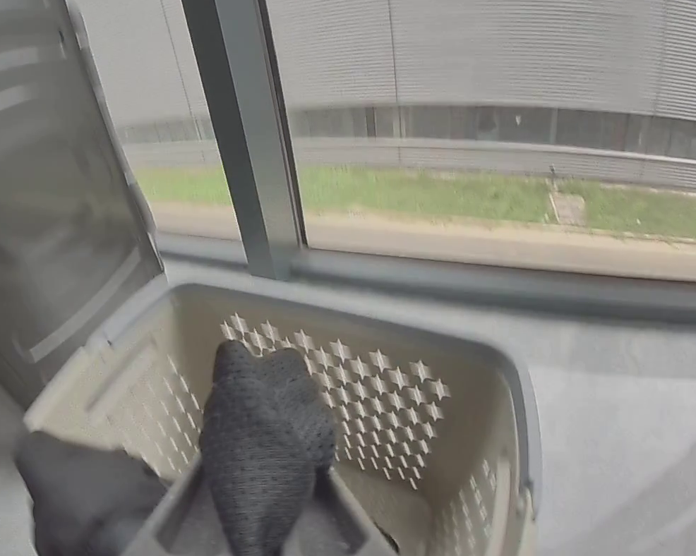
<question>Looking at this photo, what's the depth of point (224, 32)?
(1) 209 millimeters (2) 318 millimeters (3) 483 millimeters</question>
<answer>(3)</answer>
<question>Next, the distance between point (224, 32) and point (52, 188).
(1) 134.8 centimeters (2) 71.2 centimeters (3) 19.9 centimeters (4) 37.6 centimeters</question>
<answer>(4)</answer>
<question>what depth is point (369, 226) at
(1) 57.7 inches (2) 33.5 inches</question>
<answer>(2)</answer>
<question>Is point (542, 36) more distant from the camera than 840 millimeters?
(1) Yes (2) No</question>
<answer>(2)</answer>
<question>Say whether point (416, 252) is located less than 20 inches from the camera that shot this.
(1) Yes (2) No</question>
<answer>(2)</answer>
